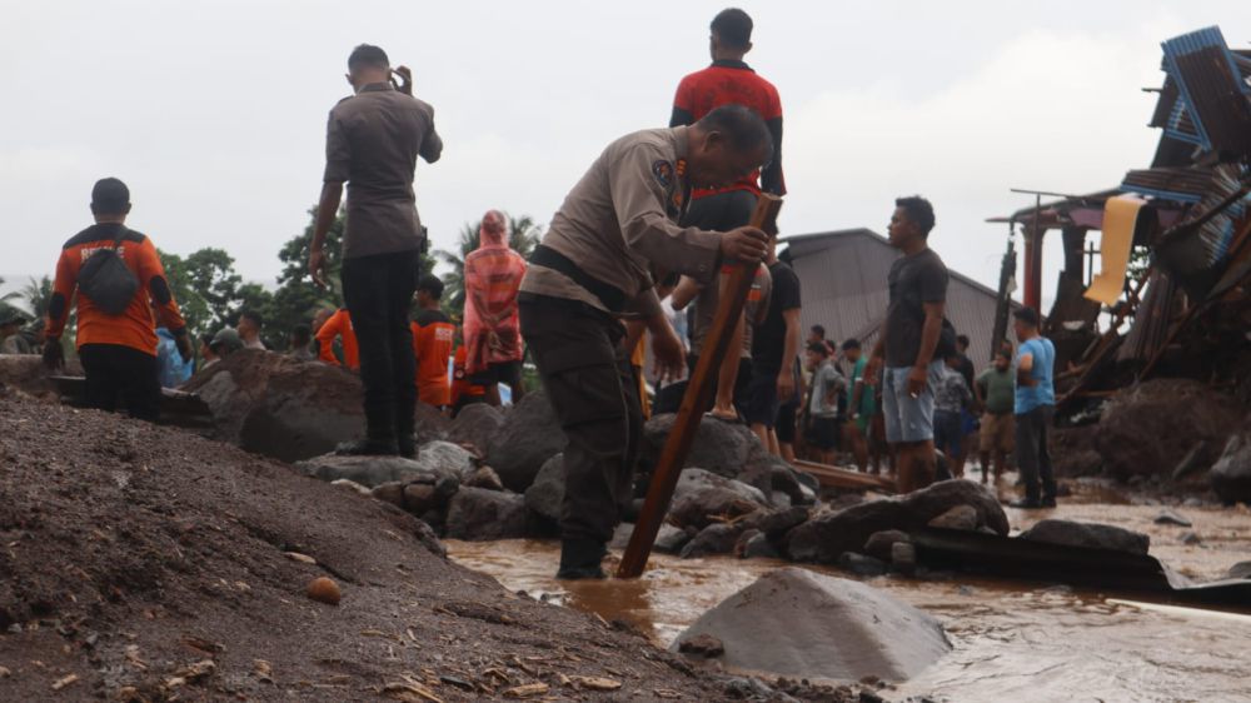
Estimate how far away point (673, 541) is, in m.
6.105
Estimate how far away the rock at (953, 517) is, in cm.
578.1
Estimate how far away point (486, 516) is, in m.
6.441
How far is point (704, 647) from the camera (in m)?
3.516
